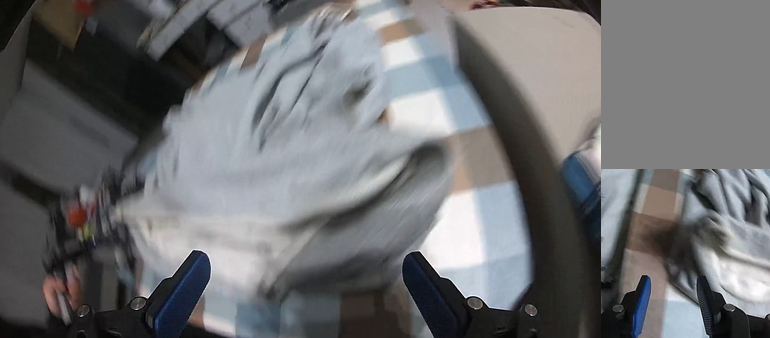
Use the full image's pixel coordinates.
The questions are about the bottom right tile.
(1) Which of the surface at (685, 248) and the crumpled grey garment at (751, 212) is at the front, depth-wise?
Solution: surface at (685, 248)
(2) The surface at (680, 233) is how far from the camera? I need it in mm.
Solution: 216
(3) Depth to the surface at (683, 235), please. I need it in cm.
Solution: 21.2
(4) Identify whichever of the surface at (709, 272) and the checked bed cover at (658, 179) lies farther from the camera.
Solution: checked bed cover at (658, 179)
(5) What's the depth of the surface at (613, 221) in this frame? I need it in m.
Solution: 0.219
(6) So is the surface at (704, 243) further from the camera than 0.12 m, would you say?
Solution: yes
